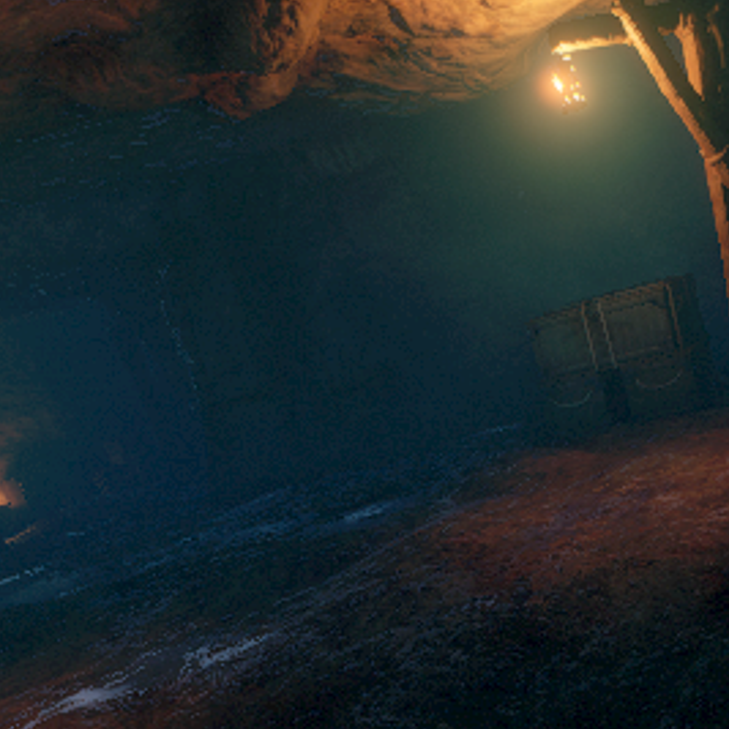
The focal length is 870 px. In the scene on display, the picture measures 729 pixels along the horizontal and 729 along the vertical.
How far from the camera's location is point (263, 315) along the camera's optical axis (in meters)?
16.1

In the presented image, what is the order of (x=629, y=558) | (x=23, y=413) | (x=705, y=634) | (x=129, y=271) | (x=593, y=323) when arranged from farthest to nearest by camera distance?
(x=23, y=413) > (x=129, y=271) > (x=593, y=323) > (x=629, y=558) > (x=705, y=634)

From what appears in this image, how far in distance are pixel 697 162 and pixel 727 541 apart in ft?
32.8

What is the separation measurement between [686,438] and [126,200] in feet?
31.3

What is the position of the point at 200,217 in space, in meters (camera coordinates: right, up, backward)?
(-2.43, 2.14, -15.44)

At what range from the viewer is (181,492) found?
66.3 feet

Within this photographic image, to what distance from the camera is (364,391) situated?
1614 centimetres

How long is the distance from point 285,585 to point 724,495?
4.36m

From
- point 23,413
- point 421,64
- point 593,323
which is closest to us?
point 421,64

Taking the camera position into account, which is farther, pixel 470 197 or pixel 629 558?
pixel 470 197

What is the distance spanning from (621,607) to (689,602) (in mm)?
461

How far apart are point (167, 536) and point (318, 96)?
6843mm

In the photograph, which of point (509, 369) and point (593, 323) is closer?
point (593, 323)

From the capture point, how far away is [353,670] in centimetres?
581

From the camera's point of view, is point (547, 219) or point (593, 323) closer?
point (593, 323)

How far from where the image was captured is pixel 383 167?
15221mm

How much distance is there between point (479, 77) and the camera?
10648 millimetres

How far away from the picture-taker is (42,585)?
12.7 metres

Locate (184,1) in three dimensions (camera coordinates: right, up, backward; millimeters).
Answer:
(-1334, 2799, -8256)

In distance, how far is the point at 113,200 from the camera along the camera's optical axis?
15156 millimetres

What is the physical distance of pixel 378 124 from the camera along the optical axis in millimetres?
14752

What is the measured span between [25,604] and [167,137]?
6.35 m

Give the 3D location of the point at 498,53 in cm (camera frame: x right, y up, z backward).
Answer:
(149, 314, -990)
